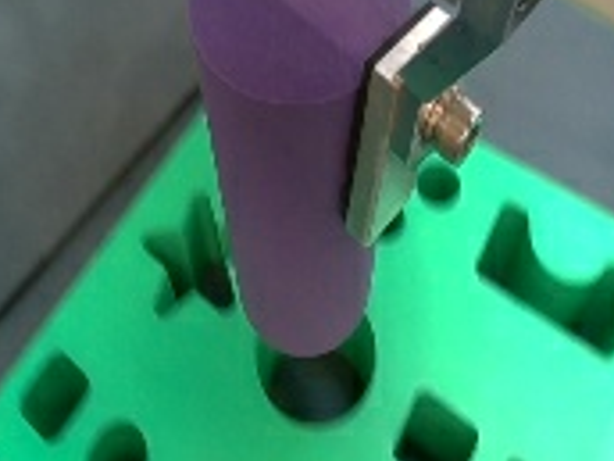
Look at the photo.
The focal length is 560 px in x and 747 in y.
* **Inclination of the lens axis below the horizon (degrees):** 55 deg
